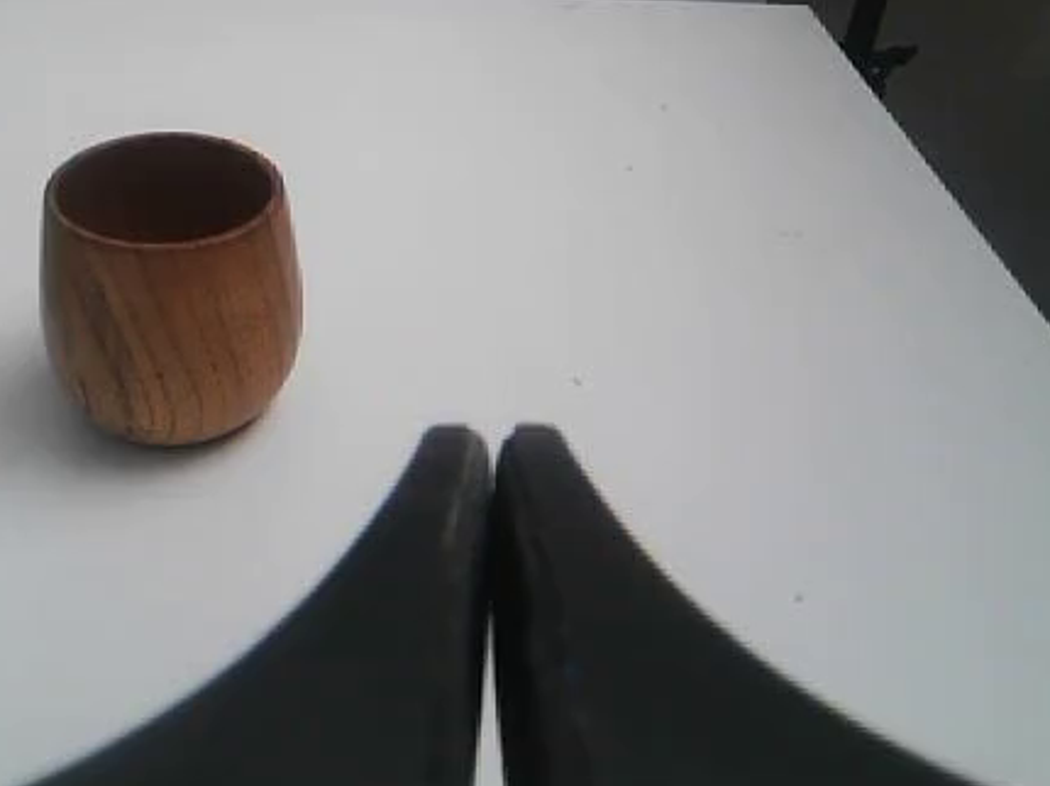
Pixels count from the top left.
### How far should the jaws open to grab the wooden cup? I need it in cm. Return JSON.
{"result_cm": 7}

### Estimate the distance between the camera and the wooden cup. I need it in cm. Return JSON.
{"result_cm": 32}

